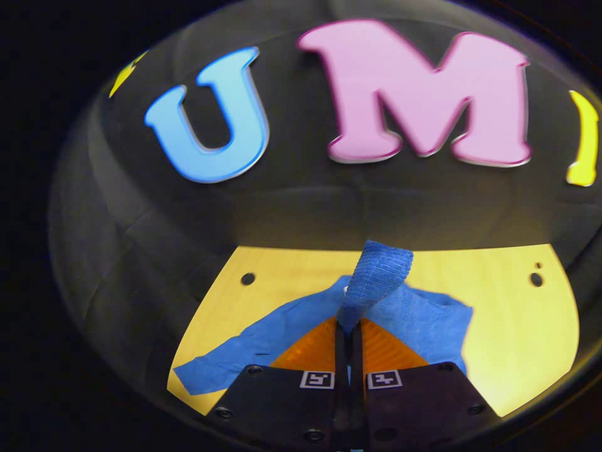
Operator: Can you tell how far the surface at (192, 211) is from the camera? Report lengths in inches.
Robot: 24.1 inches
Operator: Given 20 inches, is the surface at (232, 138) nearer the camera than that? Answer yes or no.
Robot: yes
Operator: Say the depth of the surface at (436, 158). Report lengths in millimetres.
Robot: 267 millimetres
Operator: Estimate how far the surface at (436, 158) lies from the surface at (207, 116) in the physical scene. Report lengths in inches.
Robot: 17.6 inches
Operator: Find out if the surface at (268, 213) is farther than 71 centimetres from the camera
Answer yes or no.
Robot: no
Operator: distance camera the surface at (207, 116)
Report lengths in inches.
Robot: 12.7 inches
